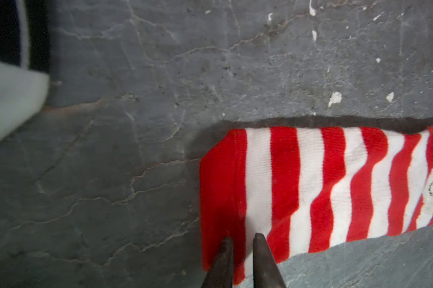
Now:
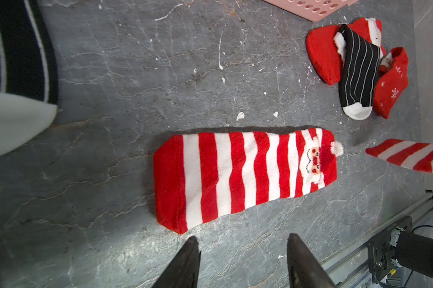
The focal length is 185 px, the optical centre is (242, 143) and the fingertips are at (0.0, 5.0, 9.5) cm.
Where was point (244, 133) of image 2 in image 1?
[346, 130]
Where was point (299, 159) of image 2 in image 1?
[427, 176]
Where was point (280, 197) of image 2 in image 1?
[386, 234]
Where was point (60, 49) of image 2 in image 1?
out of view
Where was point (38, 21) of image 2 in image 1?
out of view
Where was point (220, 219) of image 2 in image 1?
[290, 260]
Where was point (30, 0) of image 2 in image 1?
out of view
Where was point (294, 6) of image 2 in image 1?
out of view
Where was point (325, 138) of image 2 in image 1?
out of view
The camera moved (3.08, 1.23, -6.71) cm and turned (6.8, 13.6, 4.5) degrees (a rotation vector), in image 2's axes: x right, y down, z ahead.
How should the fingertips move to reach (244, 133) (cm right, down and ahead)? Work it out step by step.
Same point in image 1: (346, 130)
Lens distortion: small
Corrected for the turn = (346, 130) rotated by (-6.8, -13.6, -4.5) degrees = (294, 147)
Disparity in x = 294 − 244 = 50 px
Pixels from centre = 294 − 242 = 52 px
Depth = (focal length × move right − pixels from centre × move ahead) ÷ disparity = (185 × 3.08 − 52 × (-6.71)) ÷ 50 = (569.8 − (-348.92)) ÷ 50 = 918.72 ÷ 50 = 18.4 cm
Right of the camera = (x − centre x) × depth ÷ focal length = (244 − 242) × 18.4 ÷ 185 = 0.2 cm
Down from the camera = (y − centre y) × depth ÷ focal length = (133 − 143) × 18.4 ÷ 185 = -1.0 cm
From the fingertips = (right, down, depth) − fingertips = (0.2, -1.0, 18.4) − (0.0, 5.0, 9.5) = (0.2, -6.0, 8.9) cm
Would closing now pinch that exact spot? no
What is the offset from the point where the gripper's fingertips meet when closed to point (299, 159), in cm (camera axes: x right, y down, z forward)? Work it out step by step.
Same point in image 1: (427, 176)
Lens distortion: small
Corrected for the turn = (427, 176) rotated by (-6.8, -13.6, -4.5) degrees = (360, 180)
Disparity in x = 360 − 299 = 61 px
Pixels from centre = 360 − 242 = 118 px
Depth = (focal length × move right − pixels from centre × move ahead) ÷ disparity = (185 × 3.08 − 118 × (-6.71)) ÷ 61 = (569.8 − (-791.78)) ÷ 61 = 1361.58 ÷ 61 = 22.3 cm
Right of the camera = (x − centre x) × depth ÷ focal length = (299 − 242) × 22.3 ÷ 185 = 6.9 cm
Down from the camera = (y − centre y) × depth ÷ focal length = (159 − 143) × 22.3 ÷ 185 = 1.9 cm
From the fingertips = (right, down, depth) − fingertips = (6.9, 1.9, 22.3) − (0.0, 5.0, 9.5) = (6.9, -3.1, 12.8) cm
Would closing now pinch that exact spot? no
